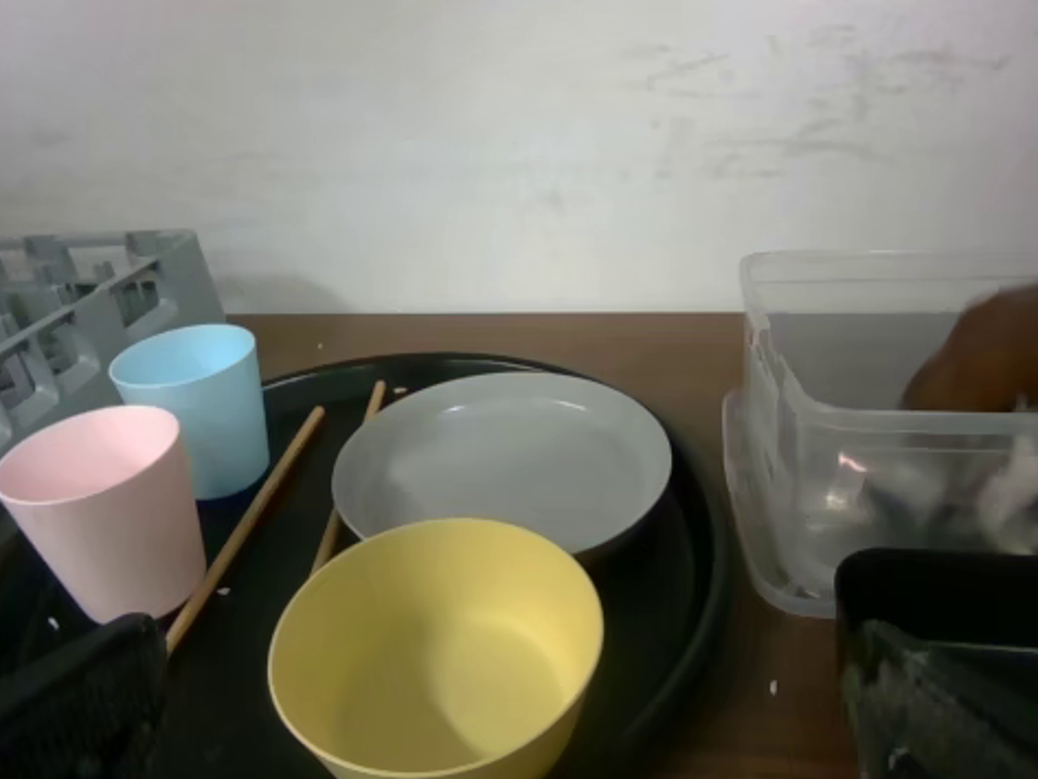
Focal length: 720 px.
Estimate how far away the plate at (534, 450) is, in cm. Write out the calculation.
Physical size ≈ 18.6 cm
Edges: (343, 448), (669, 471)
Apparent size = √((669 - 343)² + (471 - 448)²) = 327 px
Depth = focal length · physical size / apparent size = 720 · 18.6 / 327 = 41.0 cm
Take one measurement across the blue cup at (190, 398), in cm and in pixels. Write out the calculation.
Physical size ≈ 10.0 cm
Edges: (176, 329), (210, 497)
Apparent size = √((210 - 176)² + (497 - 329)²) = 171 px
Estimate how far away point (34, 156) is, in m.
0.651
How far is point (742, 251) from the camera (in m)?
0.579
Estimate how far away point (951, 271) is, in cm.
40.8
